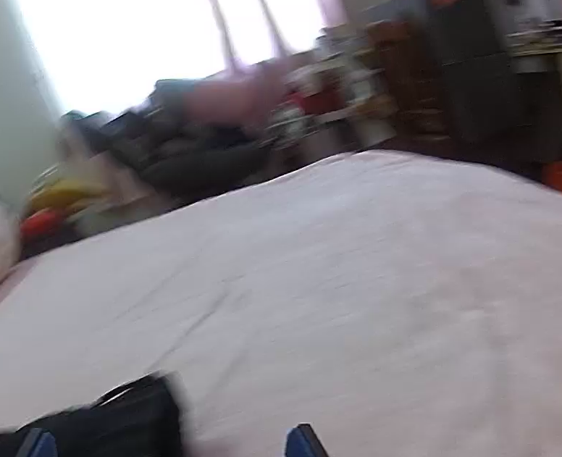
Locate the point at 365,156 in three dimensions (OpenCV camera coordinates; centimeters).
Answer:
(23.5, -19.9, 120.9)

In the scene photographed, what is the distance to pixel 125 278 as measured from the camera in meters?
0.770

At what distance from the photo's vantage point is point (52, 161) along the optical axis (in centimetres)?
226.4

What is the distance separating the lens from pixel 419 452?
0.249 metres

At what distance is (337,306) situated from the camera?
0.473m

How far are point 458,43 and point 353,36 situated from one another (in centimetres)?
87.1

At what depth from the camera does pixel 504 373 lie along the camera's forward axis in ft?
0.980

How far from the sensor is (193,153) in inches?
66.61

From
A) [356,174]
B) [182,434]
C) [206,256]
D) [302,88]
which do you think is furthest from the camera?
[302,88]

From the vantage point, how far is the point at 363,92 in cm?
206.6

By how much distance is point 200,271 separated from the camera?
0.700 metres

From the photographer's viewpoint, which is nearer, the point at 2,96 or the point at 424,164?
the point at 424,164

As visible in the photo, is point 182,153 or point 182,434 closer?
point 182,434

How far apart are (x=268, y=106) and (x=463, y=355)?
2137 mm

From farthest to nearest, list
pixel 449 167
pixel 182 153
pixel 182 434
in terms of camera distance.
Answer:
pixel 182 153 > pixel 449 167 > pixel 182 434

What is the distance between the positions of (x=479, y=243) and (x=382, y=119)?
5.630 ft

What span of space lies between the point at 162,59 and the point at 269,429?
7.643 ft

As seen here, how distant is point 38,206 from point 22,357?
1478mm

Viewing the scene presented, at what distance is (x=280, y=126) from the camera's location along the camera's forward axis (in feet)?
7.127

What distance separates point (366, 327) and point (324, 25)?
2.497 metres

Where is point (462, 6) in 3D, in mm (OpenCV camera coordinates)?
(793, -936, 1587)

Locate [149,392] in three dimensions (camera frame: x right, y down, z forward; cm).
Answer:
(-8.5, 10.8, 27.2)

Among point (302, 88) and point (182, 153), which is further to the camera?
point (302, 88)
